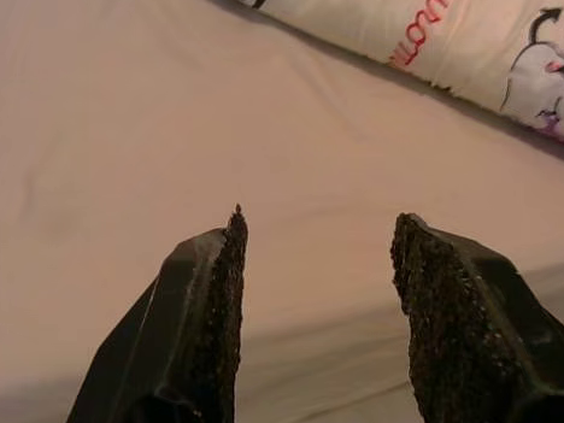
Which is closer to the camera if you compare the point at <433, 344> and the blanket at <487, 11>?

point at <433, 344>

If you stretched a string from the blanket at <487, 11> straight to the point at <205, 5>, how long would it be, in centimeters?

29.0

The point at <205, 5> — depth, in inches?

21.2

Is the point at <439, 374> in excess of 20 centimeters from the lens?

No

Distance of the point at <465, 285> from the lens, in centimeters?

7.5

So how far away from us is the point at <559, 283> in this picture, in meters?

0.461

